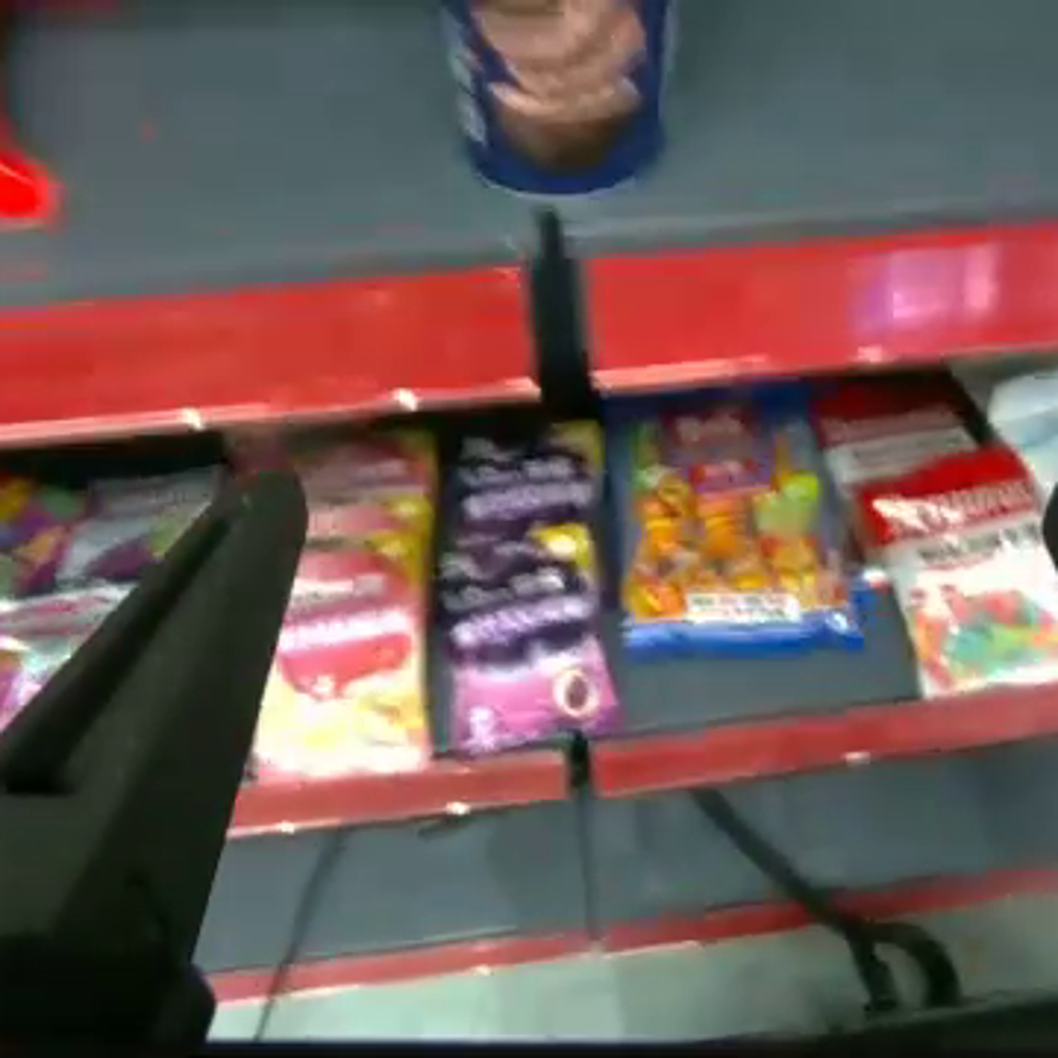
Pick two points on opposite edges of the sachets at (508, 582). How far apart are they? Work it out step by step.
Actual span ~ 11.5 cm
Edge pixels: (433, 587), (600, 576)
Span in the image = sqrt((600 - 433)**2 + (587 - 576)**2) = 167 px
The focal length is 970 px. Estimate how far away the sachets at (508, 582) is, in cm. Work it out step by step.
Distance = focal length * actual span / span in the image = 970 * 11.5 / 167 = 66.8 cm
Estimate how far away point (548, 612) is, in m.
0.646
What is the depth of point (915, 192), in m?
0.291
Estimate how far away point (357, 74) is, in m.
0.326
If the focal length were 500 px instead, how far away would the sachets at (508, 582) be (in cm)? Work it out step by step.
Distance = focal length * actual span / span in the image = 500 * 11.5 / 167 = 34.4 cm
